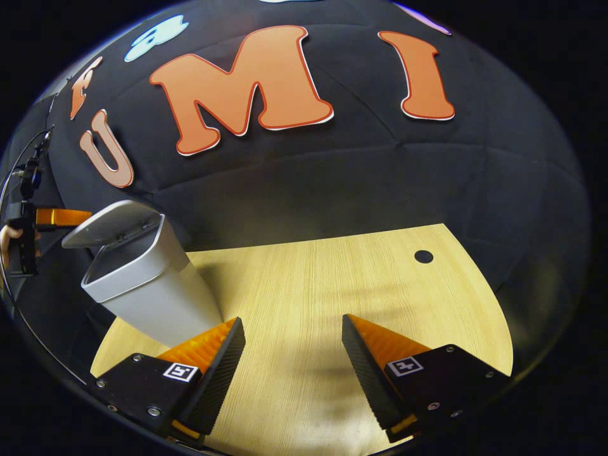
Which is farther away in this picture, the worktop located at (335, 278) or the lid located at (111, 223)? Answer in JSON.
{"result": "worktop"}
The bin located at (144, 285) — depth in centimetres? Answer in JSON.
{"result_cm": 23.9}
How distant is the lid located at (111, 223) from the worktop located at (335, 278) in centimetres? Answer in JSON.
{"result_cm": 49.5}
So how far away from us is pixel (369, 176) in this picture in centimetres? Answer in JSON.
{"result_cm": 44.2}
